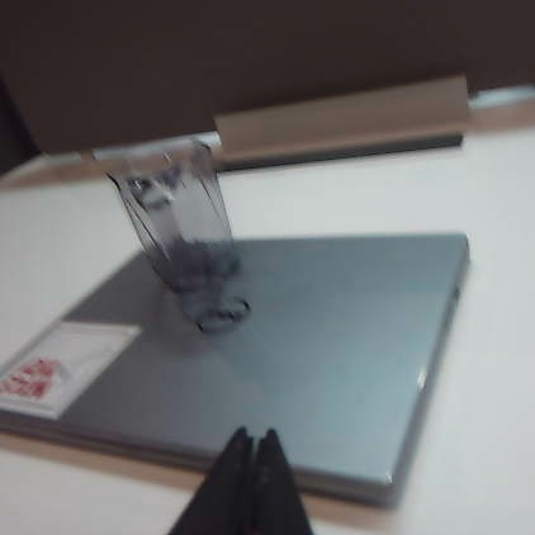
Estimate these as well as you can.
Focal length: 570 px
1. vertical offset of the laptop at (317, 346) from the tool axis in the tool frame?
17.5 cm down
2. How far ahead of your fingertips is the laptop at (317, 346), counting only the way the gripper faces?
Around 21.2 cm
